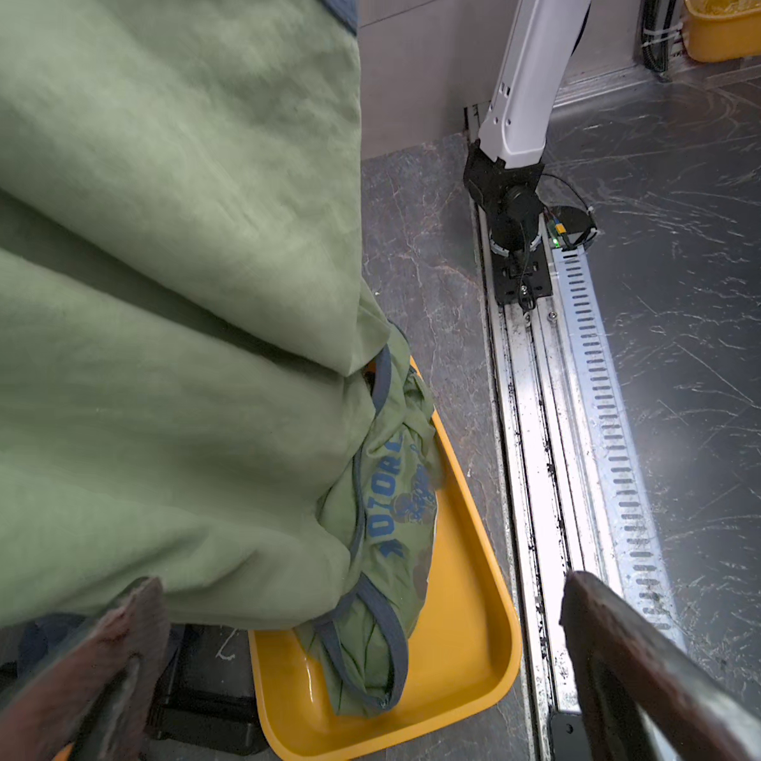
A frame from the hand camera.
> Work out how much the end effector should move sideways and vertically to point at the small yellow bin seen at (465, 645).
Right: 0.102 m and down: 0.327 m.
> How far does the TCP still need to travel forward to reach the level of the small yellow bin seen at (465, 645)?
~0.191 m.
